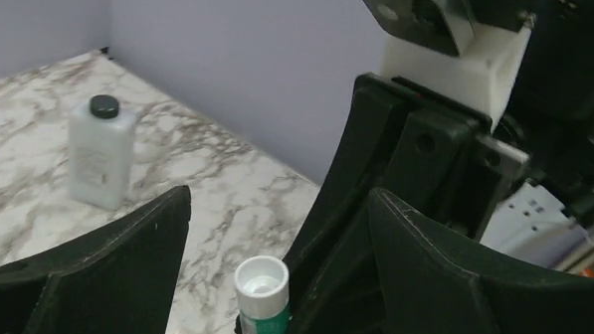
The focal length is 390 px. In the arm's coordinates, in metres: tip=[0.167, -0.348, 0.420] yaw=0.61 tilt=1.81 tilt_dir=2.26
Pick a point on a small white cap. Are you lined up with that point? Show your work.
Small white cap: at (263, 275)
Spot straight below the gripper: below the image
Offset right in the image ≈ 0.002 m
Offset up in the image ≈ -0.021 m, ignoring height (the point only appears above the landing spot because of the viewpoint)
Image right, in the arm's axes = (cos(yaw), sin(yaw)) = (cos(0.61), sin(0.61)) = (0.820, 0.573)
Image up, in the arm's axes = (-sin(yaw), cos(yaw)) = (-0.573, 0.820)
Move = offset right × image right + offset up × image up = 0.002 × (0.820, 0.573) + (-0.021) × (-0.573, 0.820) = (0.014, -0.016) m
Goal = tip + move = (0.167, -0.348) + (0.014, -0.016) = (0.181, -0.364) m
Distance to move = √(0.014² + (-0.016)²) = 0.021 m
Lined up (within 0.02 m)? 0.021 ≥ 0.02, so no
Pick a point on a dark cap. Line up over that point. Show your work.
Dark cap: at (103, 106)
Spot straight below the gripper: below the image
Offset right in the image ≈ -0.174 m
Offset up in the image ≈ 0.313 m
Image right, in the arm's axes = (cos(yaw), sin(yaw)) = (cos(0.61), sin(0.61)) = (0.820, 0.573)
Image up, in the arm's axes = (-sin(yaw), cos(yaw)) = (-0.573, 0.820)
Move = offset right × image right + offset up × image up = -0.174 × (0.820, 0.573) + 0.313 × (-0.573, 0.820) = (-0.322, 0.157) m
Goal = tip + move = (0.167, -0.348) + (-0.322, 0.157) = (-0.155, -0.191) m
Distance to move = √((-0.322)² + 0.157²) = 0.358 m
Lined up before the move (within 0.02 m)? 0.358 ≥ 0.02, so no
